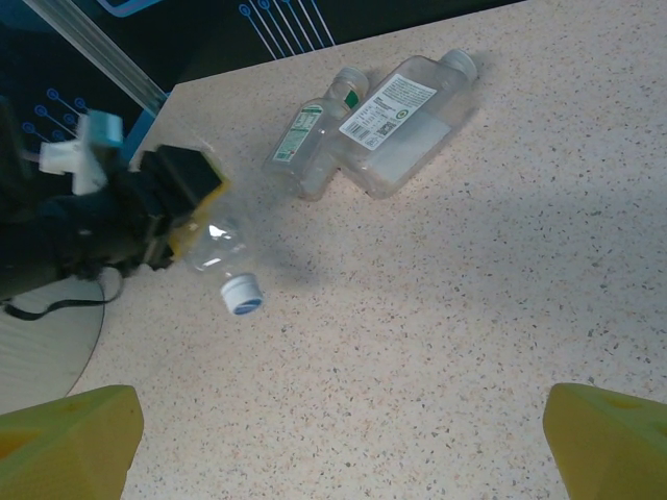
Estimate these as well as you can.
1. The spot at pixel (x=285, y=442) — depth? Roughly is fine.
34 centimeters or so.
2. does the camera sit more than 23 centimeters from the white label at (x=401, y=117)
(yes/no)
yes
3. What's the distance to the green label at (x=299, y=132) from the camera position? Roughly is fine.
The depth is 43 centimeters.
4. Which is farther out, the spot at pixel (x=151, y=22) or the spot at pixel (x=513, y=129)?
The spot at pixel (x=151, y=22).
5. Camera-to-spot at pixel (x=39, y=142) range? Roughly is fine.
It's roughly 67 centimeters from the lens.
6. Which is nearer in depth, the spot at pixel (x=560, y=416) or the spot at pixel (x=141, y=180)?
The spot at pixel (x=560, y=416) is closer to the camera.
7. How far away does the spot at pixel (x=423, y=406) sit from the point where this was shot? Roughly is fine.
The spot at pixel (x=423, y=406) sits about 30 centimeters away.
